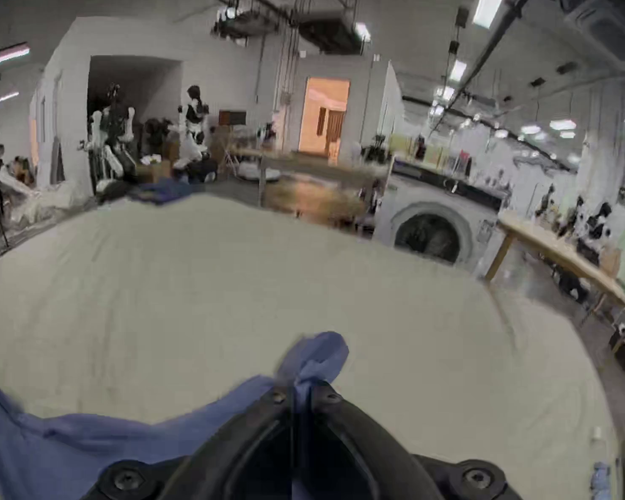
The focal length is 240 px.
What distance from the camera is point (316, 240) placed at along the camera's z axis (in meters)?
0.78

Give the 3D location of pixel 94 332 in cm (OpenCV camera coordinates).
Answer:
(-38.6, 13.5, 29.1)

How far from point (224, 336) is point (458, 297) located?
0.61 m

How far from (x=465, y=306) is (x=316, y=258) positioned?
0.44 metres

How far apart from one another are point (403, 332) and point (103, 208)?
3.895 feet

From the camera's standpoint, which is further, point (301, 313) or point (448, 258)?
point (448, 258)

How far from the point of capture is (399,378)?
0.34 meters

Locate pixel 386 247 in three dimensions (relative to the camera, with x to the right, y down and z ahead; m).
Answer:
(0.262, -0.011, 0.835)

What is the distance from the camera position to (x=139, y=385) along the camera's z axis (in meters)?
0.24

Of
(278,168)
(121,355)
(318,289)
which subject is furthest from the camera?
(278,168)

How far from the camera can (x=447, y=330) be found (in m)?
0.47

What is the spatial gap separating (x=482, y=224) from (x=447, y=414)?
0.97 metres

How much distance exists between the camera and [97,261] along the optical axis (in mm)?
462

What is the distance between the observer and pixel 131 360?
0.28 meters

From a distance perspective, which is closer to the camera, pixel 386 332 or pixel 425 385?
pixel 425 385

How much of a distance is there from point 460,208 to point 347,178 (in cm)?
61.6

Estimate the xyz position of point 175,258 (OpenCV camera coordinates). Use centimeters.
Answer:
(-34.5, 1.5, 54.3)

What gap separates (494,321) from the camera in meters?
0.52

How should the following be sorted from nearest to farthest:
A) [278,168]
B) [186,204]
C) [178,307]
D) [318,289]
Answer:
[178,307] < [318,289] < [186,204] < [278,168]

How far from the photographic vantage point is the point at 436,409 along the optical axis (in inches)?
11.40

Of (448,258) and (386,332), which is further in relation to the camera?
(448,258)

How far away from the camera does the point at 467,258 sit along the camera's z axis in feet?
3.47

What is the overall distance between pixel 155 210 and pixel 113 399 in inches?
30.75
